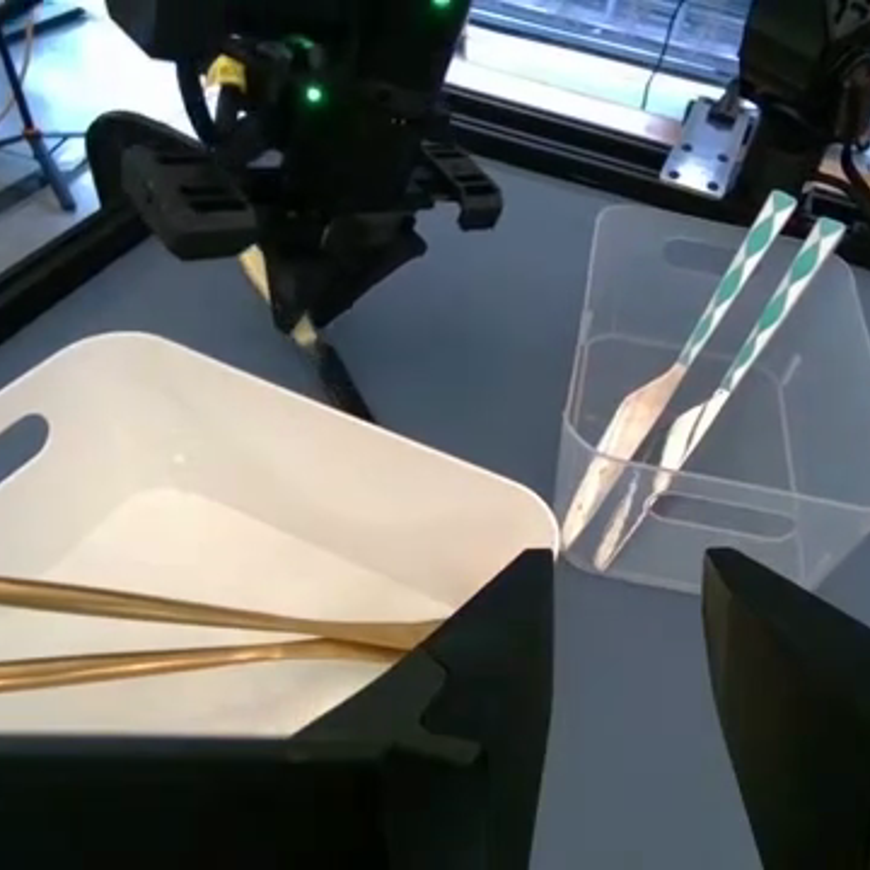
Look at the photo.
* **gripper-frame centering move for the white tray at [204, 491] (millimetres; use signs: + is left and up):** [161, -79]
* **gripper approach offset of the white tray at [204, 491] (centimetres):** 21.1
